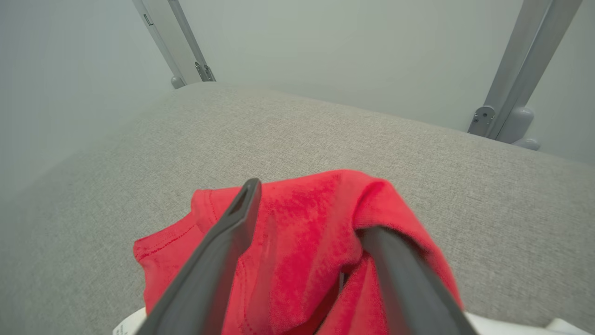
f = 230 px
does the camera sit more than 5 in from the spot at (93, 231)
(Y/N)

Y

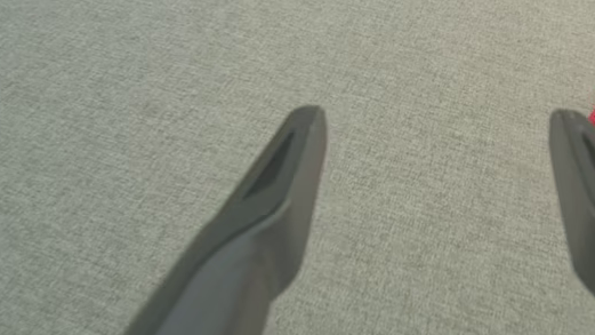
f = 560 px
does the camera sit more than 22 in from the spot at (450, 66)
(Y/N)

N

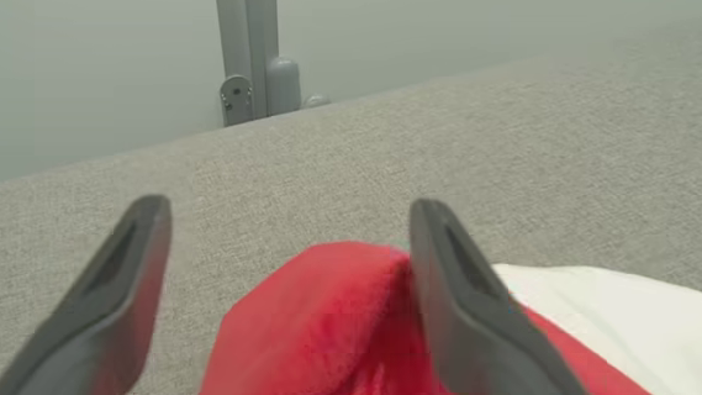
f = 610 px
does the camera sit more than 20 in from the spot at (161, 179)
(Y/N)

N

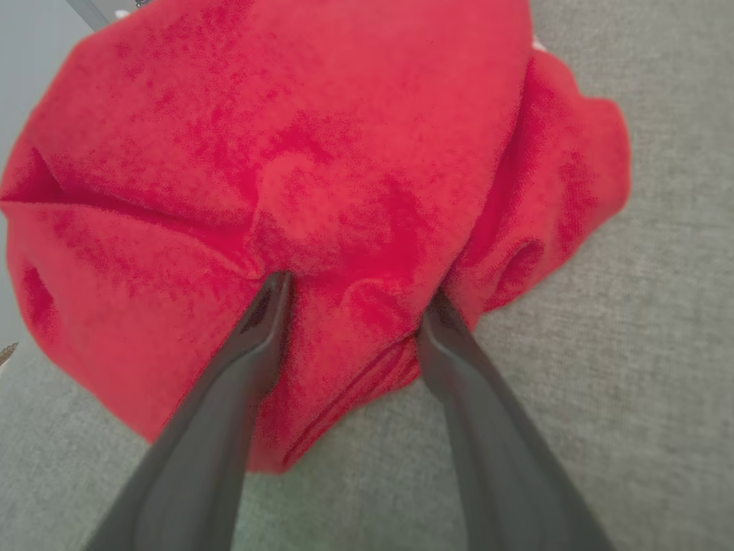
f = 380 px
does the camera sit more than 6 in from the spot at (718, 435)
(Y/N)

N

